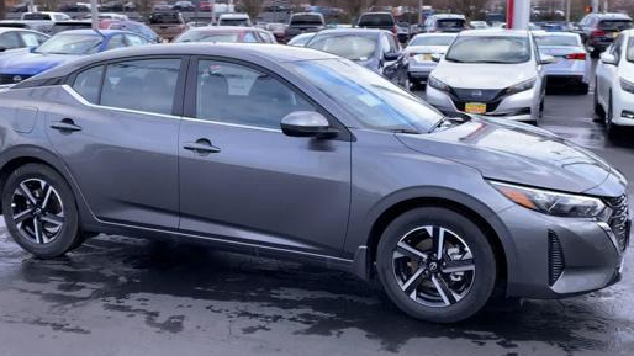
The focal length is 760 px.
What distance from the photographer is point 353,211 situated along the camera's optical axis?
4.50 m

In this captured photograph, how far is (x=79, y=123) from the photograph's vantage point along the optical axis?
5272 millimetres

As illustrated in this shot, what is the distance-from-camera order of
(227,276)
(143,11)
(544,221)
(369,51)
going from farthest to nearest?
(143,11) > (369,51) > (227,276) > (544,221)

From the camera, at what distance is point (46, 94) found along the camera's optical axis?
5.48 metres

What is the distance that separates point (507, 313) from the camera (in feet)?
15.4

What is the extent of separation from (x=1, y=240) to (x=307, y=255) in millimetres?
2917

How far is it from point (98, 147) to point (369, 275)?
2075 millimetres

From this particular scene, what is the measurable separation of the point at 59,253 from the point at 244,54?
2.00m

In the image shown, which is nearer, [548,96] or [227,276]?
[227,276]

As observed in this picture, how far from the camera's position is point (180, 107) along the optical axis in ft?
16.5

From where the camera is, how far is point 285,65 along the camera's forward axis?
4.91 m

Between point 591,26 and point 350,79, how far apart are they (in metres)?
30.0

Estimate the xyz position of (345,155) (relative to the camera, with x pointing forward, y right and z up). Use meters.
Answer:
(4.52, 0.17, 0.13)

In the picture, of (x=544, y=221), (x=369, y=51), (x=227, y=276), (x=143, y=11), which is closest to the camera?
(x=544, y=221)

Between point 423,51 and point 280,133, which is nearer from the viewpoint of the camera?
point 280,133

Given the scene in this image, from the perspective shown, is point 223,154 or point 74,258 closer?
point 223,154

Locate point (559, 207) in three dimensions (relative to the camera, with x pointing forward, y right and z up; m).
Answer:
(4.22, 1.33, -0.16)

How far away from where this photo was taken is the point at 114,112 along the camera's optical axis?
5228 mm

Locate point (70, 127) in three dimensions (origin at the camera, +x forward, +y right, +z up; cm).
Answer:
(529, -172, 35)

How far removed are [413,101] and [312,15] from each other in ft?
90.7

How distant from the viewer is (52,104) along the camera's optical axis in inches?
213

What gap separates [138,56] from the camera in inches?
208

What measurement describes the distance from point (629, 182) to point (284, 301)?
517cm
